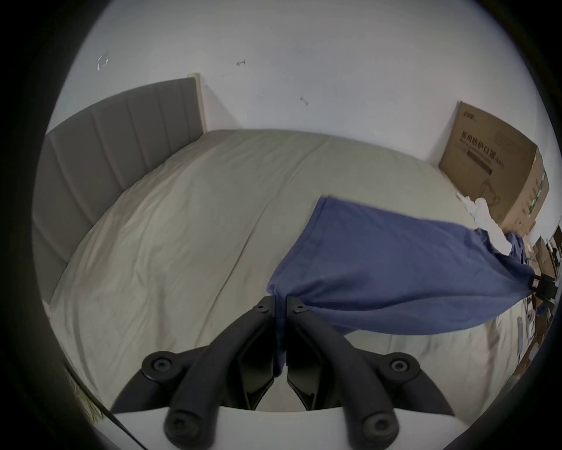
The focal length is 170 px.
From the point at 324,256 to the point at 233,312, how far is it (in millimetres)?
157

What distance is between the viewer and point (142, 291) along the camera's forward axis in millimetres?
197

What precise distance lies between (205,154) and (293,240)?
1.650 ft

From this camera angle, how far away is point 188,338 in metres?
0.162

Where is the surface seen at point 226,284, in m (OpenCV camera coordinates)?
(-0.079, 0.086, 0.223)

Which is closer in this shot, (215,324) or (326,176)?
(215,324)

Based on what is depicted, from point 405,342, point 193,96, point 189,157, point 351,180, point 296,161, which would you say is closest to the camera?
point 405,342

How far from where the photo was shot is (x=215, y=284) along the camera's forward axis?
0.727 ft

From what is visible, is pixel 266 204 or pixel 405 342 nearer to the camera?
pixel 405 342

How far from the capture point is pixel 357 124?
714 mm

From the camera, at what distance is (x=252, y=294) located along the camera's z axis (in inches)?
8.44

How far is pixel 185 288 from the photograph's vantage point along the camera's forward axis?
0.212 m

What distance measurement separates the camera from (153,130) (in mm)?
464

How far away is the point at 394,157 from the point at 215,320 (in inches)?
35.35

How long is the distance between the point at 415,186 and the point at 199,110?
1.108 m

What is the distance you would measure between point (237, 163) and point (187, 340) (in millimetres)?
477

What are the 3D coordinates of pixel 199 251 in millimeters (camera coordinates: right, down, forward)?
(-140, 44, 260)

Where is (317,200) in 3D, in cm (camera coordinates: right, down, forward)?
(8.1, -5.7, 36.2)

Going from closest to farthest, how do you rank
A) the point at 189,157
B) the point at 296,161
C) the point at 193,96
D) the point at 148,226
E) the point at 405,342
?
the point at 405,342, the point at 148,226, the point at 296,161, the point at 189,157, the point at 193,96

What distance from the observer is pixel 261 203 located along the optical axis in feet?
1.145

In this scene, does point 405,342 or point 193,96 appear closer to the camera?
point 405,342

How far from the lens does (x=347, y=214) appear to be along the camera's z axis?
319mm

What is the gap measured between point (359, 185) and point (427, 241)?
0.233 m
